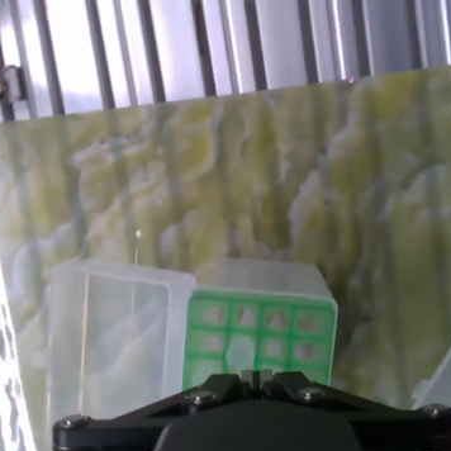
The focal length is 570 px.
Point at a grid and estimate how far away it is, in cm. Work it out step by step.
Position in the image: (254, 331)
Edges: (186, 339), (332, 348)
Apparent size = sqrt((332 - 186)**2 + (348 - 339)**2) = 146 px
Actual size ~ 8.1 cm
Depth = focal length * actual size / apparent size = 570 * 8.1 / 146 = 31.6 cm
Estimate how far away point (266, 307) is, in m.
0.319
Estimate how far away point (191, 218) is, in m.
0.449
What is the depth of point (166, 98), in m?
0.442
